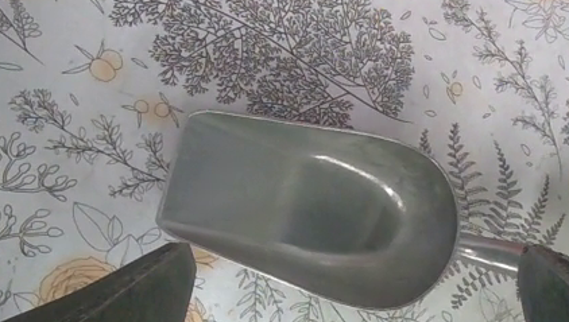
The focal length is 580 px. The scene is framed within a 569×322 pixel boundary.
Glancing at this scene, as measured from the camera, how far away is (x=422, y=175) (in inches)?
11.38

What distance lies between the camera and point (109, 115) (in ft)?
0.89

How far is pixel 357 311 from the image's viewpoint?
0.30 meters

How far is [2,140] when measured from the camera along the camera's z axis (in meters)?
0.26

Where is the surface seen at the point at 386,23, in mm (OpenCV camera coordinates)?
(55, -73, 305)

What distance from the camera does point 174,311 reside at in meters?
0.14

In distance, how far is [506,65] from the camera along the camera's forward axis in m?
0.32

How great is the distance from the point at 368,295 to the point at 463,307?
0.08 m

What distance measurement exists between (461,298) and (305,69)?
156 millimetres

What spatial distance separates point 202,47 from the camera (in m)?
0.28

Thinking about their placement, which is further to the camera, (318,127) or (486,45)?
(486,45)

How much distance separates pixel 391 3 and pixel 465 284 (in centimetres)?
16.3

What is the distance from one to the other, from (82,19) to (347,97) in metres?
0.13

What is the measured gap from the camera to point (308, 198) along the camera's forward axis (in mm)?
295

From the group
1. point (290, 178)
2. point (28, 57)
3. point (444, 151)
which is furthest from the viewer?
point (444, 151)

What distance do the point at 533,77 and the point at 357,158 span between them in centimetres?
12.3

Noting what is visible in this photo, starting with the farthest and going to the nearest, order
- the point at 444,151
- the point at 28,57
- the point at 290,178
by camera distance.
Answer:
the point at 444,151
the point at 290,178
the point at 28,57

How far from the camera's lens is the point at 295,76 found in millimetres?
293

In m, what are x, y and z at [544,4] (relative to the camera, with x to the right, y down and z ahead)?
(0.155, -0.094, 0.330)

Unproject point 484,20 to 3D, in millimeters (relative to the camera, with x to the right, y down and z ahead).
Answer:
(114, -80, 320)

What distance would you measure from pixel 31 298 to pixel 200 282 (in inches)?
2.82

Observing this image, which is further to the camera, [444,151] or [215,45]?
[444,151]

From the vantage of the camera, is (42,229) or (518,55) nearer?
(42,229)
